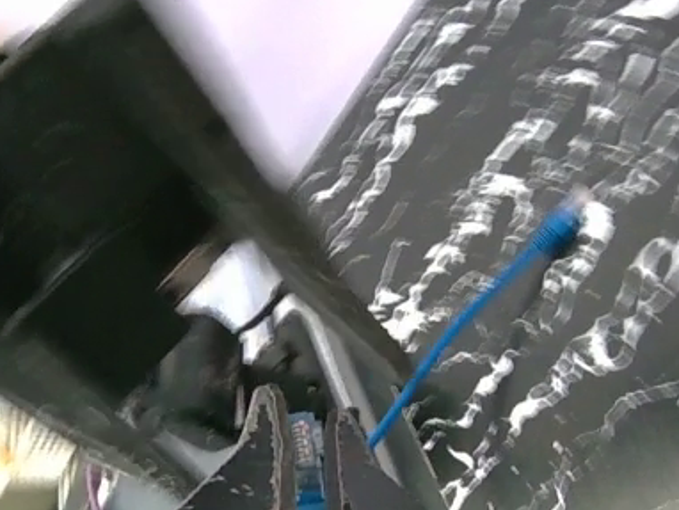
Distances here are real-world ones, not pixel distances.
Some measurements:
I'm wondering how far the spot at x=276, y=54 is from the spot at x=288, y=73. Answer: 23 mm.
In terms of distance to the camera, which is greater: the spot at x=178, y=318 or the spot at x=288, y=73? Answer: The spot at x=288, y=73.
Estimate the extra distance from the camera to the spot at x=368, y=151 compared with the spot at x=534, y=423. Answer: 234 mm.
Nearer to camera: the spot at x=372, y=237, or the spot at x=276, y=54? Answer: The spot at x=372, y=237.
